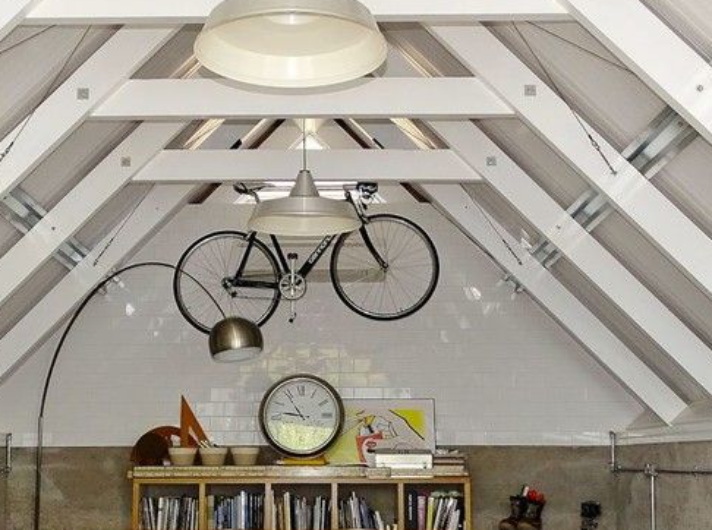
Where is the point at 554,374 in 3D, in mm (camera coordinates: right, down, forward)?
(1528, 849, 8235)

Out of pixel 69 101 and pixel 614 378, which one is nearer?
pixel 69 101

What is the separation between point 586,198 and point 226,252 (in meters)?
3.39

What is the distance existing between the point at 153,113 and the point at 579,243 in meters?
2.51

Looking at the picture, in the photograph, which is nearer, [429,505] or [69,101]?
[69,101]

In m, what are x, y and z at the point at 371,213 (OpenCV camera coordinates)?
(0.11, -0.40, 8.28)

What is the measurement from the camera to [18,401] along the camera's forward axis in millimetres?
8085

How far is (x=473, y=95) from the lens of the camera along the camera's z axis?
18.2 feet

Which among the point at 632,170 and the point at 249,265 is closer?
the point at 632,170

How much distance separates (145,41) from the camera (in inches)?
208

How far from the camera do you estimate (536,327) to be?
829 centimetres

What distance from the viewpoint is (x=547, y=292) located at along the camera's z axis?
293 inches

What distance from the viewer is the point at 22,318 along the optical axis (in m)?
7.30

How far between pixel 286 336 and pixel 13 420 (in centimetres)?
223

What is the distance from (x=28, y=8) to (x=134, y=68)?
42.9 inches

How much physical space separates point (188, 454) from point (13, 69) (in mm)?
3646

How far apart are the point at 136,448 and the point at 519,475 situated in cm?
291

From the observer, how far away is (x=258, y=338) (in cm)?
730

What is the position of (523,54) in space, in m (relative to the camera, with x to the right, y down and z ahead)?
(0.80, -1.00, 5.22)

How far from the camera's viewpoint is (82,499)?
26.1 ft

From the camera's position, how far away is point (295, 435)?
26.4ft
